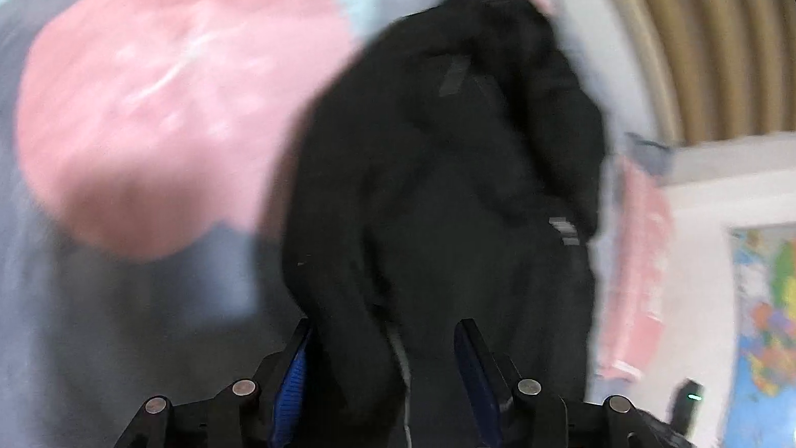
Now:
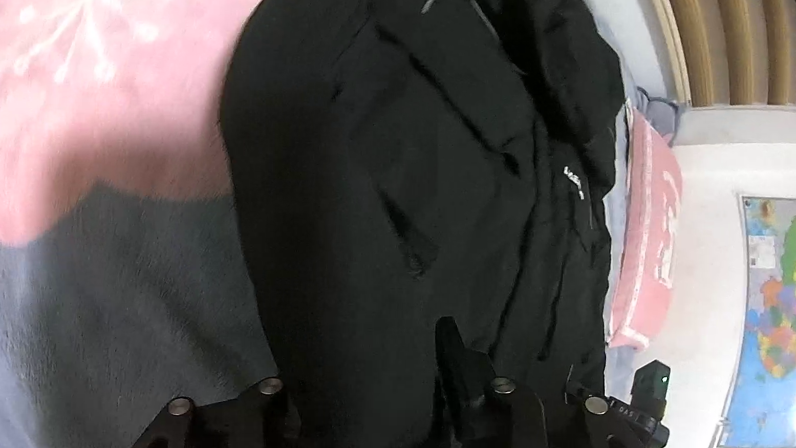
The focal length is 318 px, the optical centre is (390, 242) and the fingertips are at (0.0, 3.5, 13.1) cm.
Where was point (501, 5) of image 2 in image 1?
[509, 78]
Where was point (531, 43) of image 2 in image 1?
[532, 111]
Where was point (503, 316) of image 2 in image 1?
[506, 349]
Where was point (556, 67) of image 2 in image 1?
[553, 132]
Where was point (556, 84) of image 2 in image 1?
[551, 147]
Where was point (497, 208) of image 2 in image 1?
[502, 255]
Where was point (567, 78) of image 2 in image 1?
[561, 141]
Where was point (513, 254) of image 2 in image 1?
[514, 296]
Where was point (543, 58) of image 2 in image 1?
[542, 124]
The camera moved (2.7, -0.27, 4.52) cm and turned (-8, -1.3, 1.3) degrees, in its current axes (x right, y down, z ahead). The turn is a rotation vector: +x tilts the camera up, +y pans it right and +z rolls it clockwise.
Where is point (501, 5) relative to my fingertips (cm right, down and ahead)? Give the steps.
Match in image 1: (509, 78)
Lens distortion: too large to triangulate
Estimated depth ≈ 20.4 cm
Right of the camera ≈ 9.6 cm
Down from the camera ≈ -20.4 cm
Offset = (right, down, depth) - fingertips = (9.6, -20.4, 20.4) - (0.0, 3.5, 13.1) = (9.6, -23.9, 7.3) cm
If I closed now, would that point be between the fingertips? no
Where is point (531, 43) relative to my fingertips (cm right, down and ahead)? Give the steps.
Match in image 1: (532, 111)
Lens distortion: too large to triangulate
Estimated depth ≈ 21.8 cm
Right of the camera ≈ 12.3 cm
Down from the camera ≈ -17.5 cm
Offset = (right, down, depth) - fingertips = (12.3, -17.5, 21.8) - (0.0, 3.5, 13.1) = (12.3, -21.0, 8.7) cm
If I closed now, would that point be between the fingertips? no
